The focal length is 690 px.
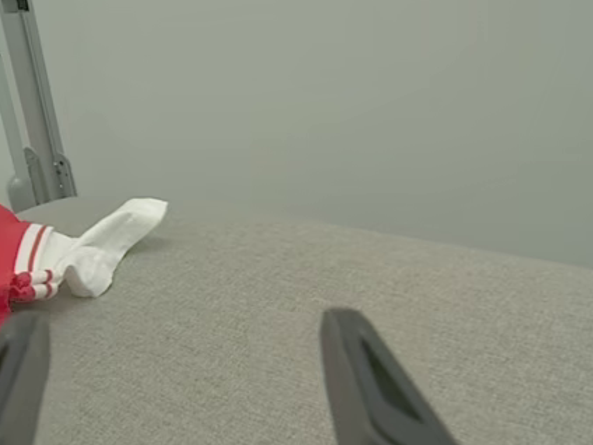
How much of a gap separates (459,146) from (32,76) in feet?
2.238

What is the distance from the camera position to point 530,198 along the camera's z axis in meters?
0.810

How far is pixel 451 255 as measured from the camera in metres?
0.479

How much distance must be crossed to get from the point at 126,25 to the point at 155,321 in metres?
0.686

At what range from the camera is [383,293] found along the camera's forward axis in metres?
0.428

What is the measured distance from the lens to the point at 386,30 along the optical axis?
2.664 feet

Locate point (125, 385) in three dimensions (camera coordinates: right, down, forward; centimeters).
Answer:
(-8.8, 8.5, 34.6)

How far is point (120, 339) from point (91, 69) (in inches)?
29.64

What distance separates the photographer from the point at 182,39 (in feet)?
3.094

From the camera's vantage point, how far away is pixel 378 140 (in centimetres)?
86.6

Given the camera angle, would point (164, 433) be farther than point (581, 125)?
No

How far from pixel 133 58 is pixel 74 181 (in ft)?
0.904

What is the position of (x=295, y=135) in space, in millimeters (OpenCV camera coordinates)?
(-3, -111, 917)

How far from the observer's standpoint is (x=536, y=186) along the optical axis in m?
0.802

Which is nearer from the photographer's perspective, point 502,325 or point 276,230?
point 502,325

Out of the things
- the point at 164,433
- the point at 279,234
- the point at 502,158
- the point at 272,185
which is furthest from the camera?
the point at 272,185

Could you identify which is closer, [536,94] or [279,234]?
[279,234]

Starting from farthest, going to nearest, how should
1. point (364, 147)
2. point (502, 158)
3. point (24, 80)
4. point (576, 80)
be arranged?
point (24, 80) → point (364, 147) → point (502, 158) → point (576, 80)

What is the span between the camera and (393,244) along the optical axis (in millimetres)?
497

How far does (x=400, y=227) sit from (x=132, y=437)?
0.623m

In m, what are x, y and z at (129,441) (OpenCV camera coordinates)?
(-0.077, 0.103, 0.309)

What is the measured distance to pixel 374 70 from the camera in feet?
2.737

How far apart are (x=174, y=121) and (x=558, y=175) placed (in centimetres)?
50.6
